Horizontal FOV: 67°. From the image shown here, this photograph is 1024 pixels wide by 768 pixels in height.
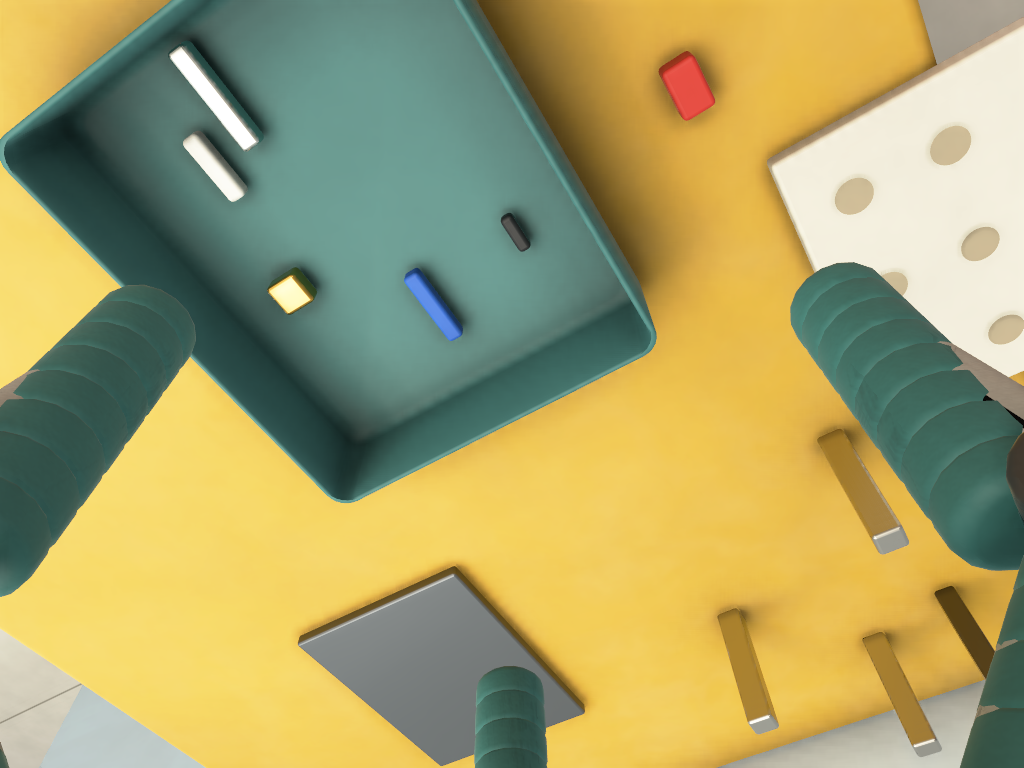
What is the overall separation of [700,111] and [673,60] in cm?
2.2

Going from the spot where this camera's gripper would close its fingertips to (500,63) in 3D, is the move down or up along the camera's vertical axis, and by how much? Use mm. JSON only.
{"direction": "up", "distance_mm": 122}

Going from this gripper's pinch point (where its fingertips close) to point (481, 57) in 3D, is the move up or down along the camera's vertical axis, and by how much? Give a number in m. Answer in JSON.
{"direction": "up", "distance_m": 0.141}

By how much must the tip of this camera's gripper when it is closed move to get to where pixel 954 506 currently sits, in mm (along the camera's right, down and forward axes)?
(44, -2, -56)

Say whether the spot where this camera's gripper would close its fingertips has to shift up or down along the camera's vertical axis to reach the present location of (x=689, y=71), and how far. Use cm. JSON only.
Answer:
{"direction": "up", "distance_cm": 13.3}

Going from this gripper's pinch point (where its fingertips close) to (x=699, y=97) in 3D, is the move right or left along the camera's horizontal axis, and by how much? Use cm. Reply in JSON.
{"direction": "right", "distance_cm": 7.5}

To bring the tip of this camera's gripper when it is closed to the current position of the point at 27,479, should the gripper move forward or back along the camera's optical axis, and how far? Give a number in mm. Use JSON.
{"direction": "back", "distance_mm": 53}

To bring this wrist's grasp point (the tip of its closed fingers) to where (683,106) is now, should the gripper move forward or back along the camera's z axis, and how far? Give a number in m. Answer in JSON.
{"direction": "forward", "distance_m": 0.172}

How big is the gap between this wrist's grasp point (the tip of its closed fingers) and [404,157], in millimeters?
224

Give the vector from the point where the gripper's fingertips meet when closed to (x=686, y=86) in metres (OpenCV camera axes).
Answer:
(0.070, -0.129, 0.168)

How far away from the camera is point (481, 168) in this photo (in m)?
0.32

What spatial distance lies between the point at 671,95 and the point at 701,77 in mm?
13

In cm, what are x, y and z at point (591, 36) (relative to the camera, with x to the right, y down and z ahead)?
(3.1, -13.5, 29.9)

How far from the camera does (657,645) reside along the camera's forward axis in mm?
496

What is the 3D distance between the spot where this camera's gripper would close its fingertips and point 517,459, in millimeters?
284

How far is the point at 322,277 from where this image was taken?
351 mm

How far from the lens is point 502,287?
1.162 ft

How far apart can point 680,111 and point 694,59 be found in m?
0.02

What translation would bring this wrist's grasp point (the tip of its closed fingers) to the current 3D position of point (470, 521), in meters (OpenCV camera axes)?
(-0.021, 0.065, 0.307)

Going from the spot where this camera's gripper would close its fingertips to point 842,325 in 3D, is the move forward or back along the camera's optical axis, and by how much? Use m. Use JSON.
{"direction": "back", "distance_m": 0.032}
